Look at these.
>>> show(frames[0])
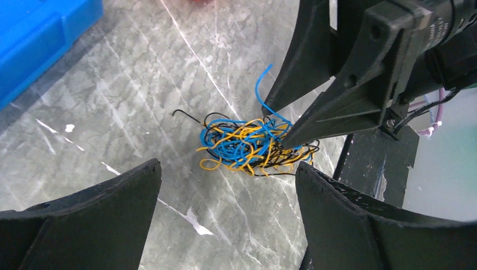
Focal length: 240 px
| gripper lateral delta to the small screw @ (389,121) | 9.1 in to the right |
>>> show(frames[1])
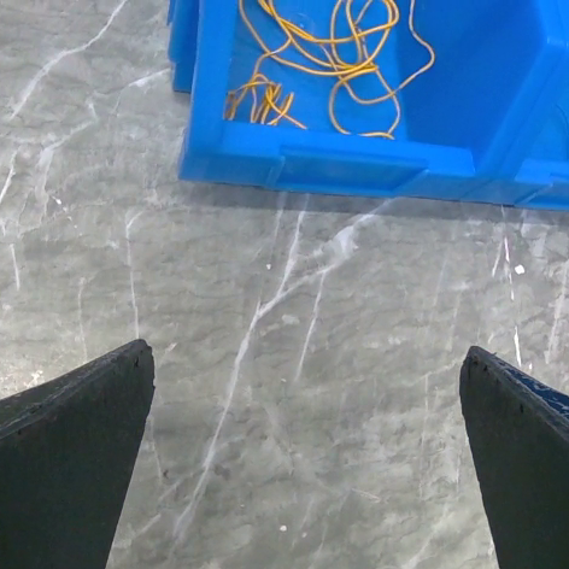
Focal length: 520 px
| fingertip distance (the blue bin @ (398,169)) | 5.2 in |
